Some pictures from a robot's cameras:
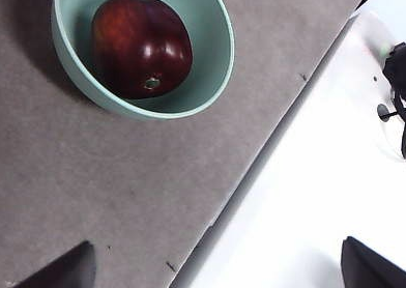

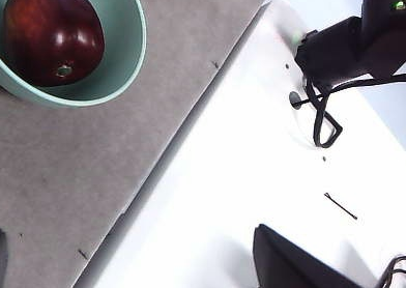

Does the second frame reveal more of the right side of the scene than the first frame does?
yes

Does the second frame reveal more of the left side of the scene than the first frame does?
no

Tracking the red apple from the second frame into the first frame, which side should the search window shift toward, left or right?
right

